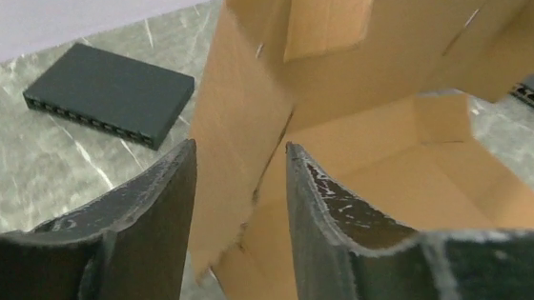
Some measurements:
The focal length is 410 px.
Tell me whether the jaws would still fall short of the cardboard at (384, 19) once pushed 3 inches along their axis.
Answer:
Yep.
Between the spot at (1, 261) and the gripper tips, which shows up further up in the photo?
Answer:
The gripper tips.
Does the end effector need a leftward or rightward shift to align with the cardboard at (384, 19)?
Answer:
Right.
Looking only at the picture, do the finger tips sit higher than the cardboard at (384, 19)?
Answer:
Nope.
